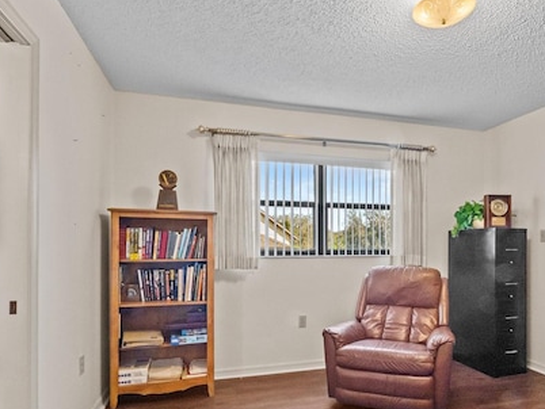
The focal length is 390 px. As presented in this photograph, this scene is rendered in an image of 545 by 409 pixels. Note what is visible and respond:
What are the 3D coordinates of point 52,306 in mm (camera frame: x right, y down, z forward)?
(-1105, 533, 2114)

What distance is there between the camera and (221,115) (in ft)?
12.2

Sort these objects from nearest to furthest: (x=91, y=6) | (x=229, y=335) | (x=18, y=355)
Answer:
(x=18, y=355) < (x=91, y=6) < (x=229, y=335)

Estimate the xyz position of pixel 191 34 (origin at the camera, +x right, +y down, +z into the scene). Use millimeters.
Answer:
(-472, -1035, 2573)

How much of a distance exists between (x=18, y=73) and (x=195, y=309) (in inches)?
82.6

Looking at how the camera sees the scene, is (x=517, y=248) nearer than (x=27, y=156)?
No

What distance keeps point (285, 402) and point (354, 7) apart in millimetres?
2672

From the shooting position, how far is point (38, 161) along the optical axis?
199 cm

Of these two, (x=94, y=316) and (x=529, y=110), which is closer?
(x=94, y=316)

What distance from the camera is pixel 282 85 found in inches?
129

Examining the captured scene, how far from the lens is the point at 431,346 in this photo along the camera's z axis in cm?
243

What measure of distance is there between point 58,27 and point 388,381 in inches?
112

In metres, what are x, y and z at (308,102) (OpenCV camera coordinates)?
(0.35, -0.92, 3.61)

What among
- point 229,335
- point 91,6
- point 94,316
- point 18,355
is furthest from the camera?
point 229,335

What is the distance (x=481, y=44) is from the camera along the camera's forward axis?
7.96ft

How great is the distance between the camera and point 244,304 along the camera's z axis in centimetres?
357

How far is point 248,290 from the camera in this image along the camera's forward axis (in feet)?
11.8

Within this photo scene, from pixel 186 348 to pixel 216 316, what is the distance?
364 mm

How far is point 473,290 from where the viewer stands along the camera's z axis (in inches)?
139

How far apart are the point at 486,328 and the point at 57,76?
3.74m

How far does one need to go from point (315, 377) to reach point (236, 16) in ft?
9.43

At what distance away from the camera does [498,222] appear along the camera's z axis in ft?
11.3

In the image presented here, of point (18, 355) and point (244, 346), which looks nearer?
point (18, 355)
